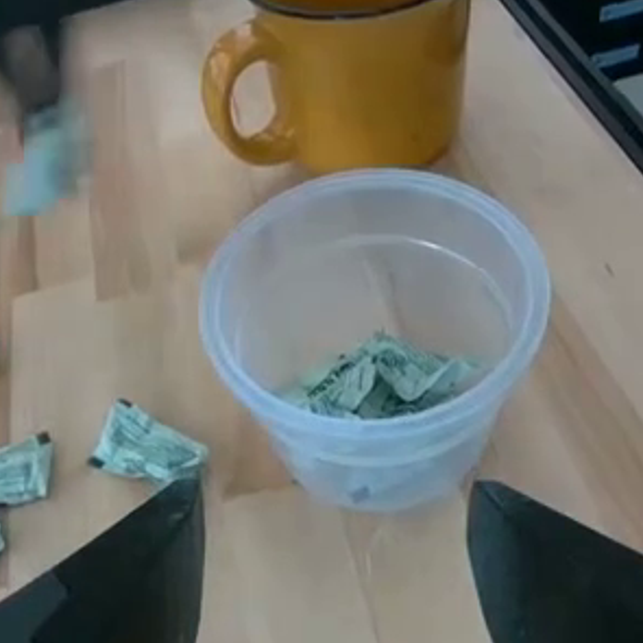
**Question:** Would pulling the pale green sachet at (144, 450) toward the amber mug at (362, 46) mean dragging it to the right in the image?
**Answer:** yes

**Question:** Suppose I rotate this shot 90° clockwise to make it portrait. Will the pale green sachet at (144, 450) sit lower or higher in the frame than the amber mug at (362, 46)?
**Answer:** higher

